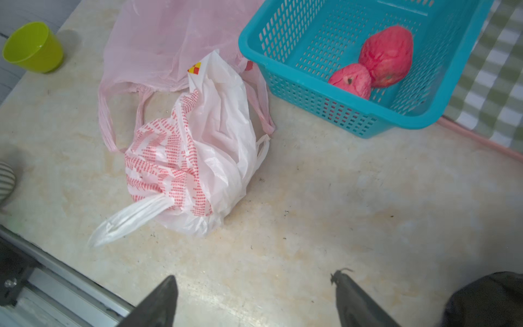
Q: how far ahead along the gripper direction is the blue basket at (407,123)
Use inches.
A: 5 inches along the approach axis.
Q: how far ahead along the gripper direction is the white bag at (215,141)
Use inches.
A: 6 inches along the approach axis.
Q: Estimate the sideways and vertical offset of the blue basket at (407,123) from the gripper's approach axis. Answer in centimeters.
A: Go 15 centimeters right and 5 centimeters up.
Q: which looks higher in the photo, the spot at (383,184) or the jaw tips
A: The spot at (383,184) is higher in the photo.
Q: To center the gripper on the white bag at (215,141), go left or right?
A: It's left for the white bag at (215,141).
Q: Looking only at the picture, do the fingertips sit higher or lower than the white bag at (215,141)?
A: In the picture, the fingertips appear lower than the white bag at (215,141).
